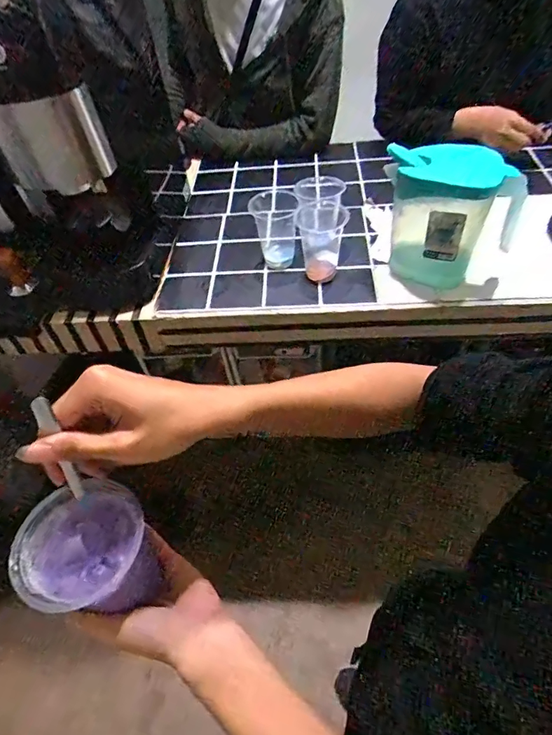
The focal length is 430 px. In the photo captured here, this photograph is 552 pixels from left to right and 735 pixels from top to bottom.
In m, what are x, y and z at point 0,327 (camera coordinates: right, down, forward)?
(-0.532, -0.076, 0.824)

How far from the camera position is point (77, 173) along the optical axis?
0.660 metres

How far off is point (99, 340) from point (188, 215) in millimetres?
337

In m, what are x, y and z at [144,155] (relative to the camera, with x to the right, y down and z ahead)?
(-0.320, -0.517, 1.042)

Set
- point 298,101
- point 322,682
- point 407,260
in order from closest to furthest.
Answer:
point 407,260 → point 298,101 → point 322,682

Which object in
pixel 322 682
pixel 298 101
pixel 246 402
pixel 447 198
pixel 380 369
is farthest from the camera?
pixel 322 682

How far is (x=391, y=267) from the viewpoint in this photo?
73.4cm

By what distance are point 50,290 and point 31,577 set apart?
2.179ft

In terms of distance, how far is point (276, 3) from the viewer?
86.2 cm

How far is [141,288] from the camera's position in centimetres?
85.1

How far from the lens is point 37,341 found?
0.832 metres

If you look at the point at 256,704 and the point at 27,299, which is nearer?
the point at 256,704

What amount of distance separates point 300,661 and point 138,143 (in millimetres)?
1465

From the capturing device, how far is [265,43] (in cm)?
89.2

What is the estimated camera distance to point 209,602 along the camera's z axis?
0.369 m

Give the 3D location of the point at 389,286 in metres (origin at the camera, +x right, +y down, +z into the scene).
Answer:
(0.205, -0.147, 0.775)

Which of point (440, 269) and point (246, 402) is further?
point (440, 269)

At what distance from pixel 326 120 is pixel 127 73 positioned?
452 mm

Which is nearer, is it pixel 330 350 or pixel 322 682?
pixel 330 350

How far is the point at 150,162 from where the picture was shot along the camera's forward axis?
3.473ft

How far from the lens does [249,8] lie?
86.5cm

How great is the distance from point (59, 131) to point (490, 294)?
72.7 cm

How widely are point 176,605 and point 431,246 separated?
1.982ft
